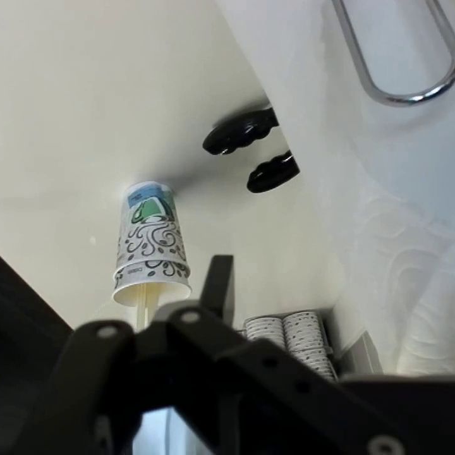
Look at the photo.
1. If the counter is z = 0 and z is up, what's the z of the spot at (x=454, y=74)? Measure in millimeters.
Its height is 200 mm.
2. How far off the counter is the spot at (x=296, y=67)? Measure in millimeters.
It's 160 mm up.
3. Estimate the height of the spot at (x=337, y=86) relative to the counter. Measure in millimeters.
It's 181 mm up.
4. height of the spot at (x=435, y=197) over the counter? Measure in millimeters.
Its height is 249 mm.
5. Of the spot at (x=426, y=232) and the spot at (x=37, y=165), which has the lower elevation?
The spot at (x=37, y=165) is lower.
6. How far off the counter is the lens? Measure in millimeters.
The camera is at 339 mm.
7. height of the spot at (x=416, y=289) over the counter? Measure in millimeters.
It's 283 mm up.
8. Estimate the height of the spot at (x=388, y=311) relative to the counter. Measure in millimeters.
Its height is 287 mm.
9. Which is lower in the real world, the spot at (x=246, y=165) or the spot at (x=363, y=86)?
The spot at (x=246, y=165) is lower.
